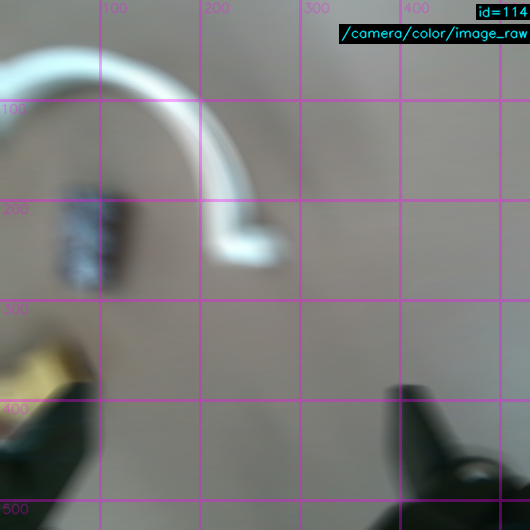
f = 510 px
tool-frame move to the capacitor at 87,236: Left 0.08 m, up 0.05 m, forward 0.09 m
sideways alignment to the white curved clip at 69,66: Left 0.09 m
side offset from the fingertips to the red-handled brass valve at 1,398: Left 0.14 m
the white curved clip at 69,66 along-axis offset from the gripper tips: 0.09 m
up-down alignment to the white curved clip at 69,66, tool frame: Up 0.13 m
